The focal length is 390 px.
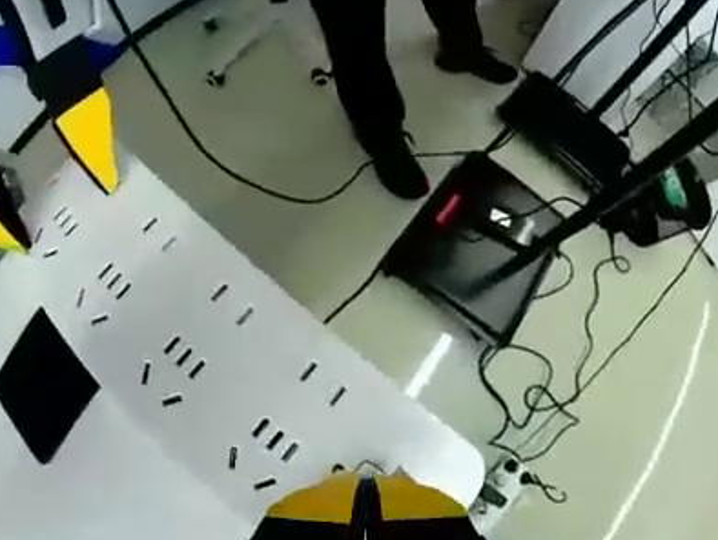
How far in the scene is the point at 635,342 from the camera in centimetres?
96.9

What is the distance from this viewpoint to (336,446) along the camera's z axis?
11.7cm

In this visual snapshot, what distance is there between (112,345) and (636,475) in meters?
1.353

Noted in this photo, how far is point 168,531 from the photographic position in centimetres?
10.9

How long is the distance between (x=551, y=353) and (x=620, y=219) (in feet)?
1.739

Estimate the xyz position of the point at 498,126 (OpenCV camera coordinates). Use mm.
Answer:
(452, -479, 1147)

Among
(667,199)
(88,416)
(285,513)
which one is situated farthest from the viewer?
(667,199)

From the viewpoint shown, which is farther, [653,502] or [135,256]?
[653,502]

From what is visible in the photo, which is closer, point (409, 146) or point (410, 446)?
point (410, 446)

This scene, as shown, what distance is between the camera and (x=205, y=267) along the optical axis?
13.2 cm

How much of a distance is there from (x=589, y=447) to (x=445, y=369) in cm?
51.2

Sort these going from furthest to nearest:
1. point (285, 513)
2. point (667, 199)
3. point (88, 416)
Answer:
point (667, 199)
point (88, 416)
point (285, 513)

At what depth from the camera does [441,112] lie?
1.133 metres

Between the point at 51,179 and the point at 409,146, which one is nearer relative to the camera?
the point at 51,179

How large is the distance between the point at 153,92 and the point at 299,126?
0.561 m

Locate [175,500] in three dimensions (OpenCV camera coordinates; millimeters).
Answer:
(-70, 85, 114)

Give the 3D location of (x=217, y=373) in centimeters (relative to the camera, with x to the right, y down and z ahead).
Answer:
(-4.8, 3.4, 11.9)

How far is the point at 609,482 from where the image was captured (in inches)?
32.77

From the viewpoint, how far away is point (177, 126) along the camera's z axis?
1.041 m

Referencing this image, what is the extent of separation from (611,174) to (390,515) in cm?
130.6

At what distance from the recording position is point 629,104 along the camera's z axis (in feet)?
3.682

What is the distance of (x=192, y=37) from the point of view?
45.60 inches

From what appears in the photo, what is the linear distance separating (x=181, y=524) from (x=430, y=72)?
1.365 metres
